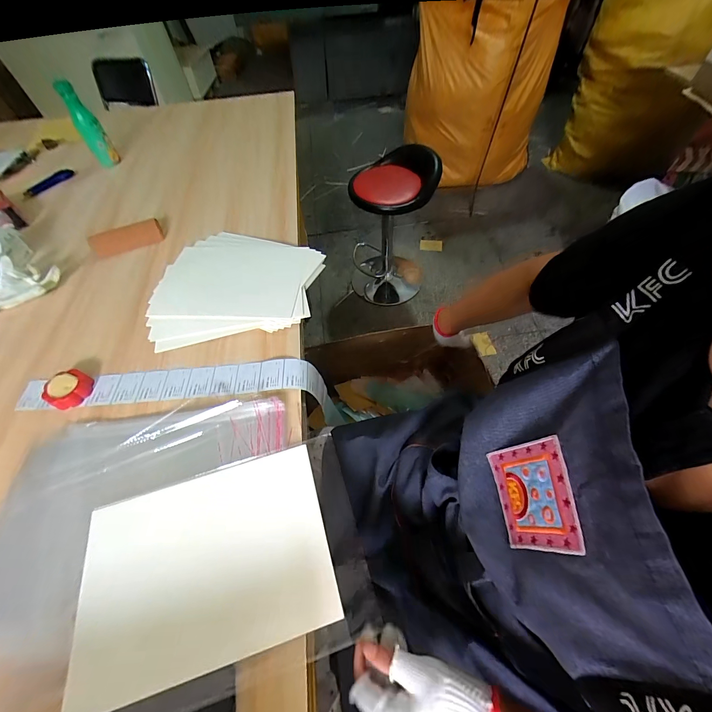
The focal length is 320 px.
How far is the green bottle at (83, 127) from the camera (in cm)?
93.0
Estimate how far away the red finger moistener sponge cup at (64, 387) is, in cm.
54.2
